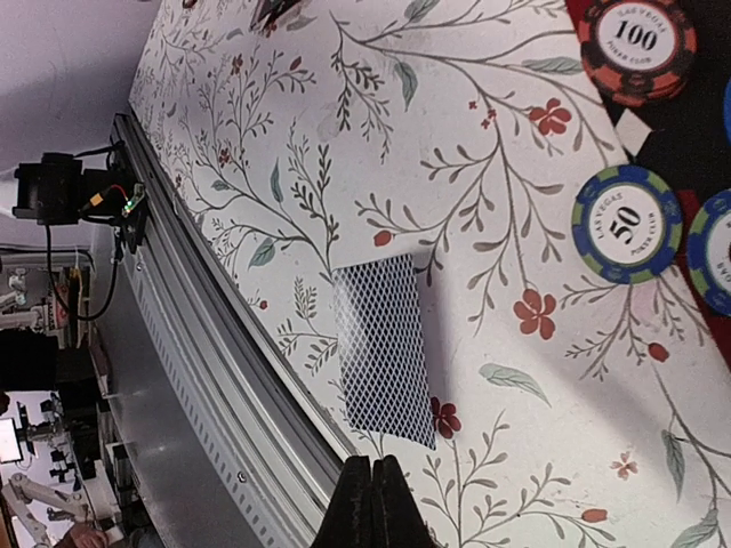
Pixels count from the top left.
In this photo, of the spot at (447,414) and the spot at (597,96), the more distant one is the spot at (447,414).
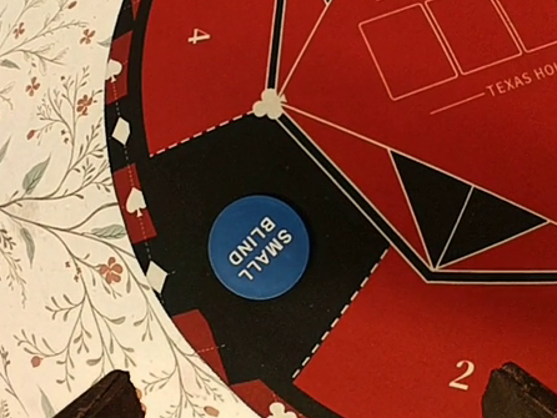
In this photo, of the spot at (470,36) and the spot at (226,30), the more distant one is the spot at (226,30).
